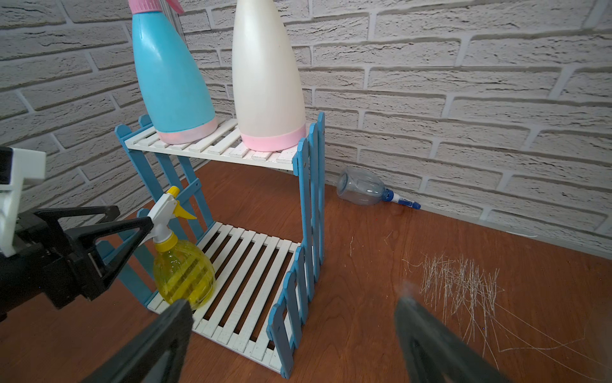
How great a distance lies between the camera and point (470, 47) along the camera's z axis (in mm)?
387

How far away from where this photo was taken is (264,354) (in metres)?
0.33

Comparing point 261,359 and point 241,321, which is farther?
point 241,321

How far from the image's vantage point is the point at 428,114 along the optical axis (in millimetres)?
473

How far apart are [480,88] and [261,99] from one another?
1.433ft

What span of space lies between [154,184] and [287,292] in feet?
1.00

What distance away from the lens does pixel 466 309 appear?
371 millimetres

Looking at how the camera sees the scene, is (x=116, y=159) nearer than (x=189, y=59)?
No

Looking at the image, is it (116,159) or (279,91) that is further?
(116,159)

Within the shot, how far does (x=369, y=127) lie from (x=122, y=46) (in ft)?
2.32

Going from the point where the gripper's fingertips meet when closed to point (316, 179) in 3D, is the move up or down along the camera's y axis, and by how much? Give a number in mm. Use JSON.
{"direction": "up", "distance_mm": 63}

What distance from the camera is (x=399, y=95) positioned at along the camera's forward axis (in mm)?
482

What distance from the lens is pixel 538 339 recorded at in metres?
0.33

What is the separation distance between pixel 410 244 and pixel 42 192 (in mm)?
879

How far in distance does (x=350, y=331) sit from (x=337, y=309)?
0.126 feet

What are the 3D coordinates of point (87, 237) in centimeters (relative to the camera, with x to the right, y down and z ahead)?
(-20.3, 4.6, 21.0)

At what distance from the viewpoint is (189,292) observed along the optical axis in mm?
366

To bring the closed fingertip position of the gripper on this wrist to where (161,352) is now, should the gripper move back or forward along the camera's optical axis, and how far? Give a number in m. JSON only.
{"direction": "back", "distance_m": 0.020}

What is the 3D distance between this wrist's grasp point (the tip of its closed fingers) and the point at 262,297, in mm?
340

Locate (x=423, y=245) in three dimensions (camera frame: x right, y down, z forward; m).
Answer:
(0.286, 0.120, 0.479)

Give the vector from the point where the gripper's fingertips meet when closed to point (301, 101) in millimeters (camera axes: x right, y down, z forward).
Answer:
(6, -147, 161)

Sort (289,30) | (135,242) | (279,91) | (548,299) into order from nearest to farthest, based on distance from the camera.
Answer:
(279,91), (135,242), (548,299), (289,30)

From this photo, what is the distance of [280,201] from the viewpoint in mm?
638

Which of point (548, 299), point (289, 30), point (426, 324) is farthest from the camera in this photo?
point (289, 30)

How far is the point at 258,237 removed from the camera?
51.2 centimetres

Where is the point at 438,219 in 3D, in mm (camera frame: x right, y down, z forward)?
(357, 73, 532)

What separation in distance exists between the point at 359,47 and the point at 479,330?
1.779 ft
